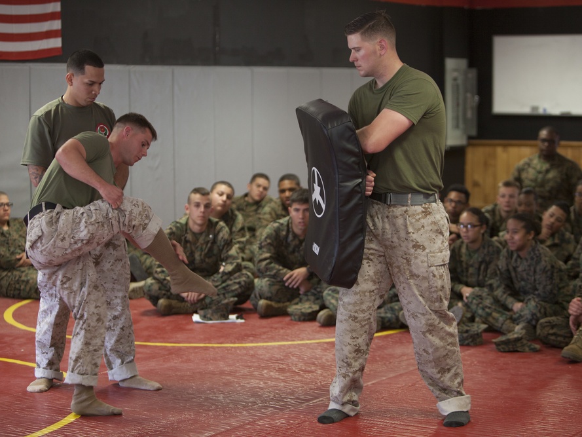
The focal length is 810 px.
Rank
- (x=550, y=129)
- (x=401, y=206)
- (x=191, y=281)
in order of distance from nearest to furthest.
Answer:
(x=401, y=206) → (x=191, y=281) → (x=550, y=129)

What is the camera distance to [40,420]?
3914 millimetres

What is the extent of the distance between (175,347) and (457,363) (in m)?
2.38

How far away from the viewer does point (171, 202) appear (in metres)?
9.37

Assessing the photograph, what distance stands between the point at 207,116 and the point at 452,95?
12.6 feet

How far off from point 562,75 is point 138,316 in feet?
25.3

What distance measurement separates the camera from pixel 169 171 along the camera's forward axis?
934 cm

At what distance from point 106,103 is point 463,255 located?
441 centimetres

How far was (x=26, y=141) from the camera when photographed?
4.55 metres

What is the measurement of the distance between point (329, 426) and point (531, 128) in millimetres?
9134

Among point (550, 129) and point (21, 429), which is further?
point (550, 129)

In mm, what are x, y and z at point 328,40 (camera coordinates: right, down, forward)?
(469, -2239, 10249)

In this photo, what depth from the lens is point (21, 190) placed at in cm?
845

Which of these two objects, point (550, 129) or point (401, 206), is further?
point (550, 129)

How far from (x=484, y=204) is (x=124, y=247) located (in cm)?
866

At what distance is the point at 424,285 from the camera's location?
3717 mm

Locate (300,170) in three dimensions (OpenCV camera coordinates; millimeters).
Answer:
(121, -600, 10096)

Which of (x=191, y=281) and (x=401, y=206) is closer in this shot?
(x=401, y=206)

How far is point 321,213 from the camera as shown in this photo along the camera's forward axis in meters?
3.77

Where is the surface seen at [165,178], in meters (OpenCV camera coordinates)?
(-1.44, -0.46, 9.32)

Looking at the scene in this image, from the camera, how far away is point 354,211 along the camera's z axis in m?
3.62

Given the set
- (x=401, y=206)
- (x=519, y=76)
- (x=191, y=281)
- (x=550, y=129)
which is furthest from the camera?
(x=519, y=76)

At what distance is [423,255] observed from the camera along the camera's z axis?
3.69 meters
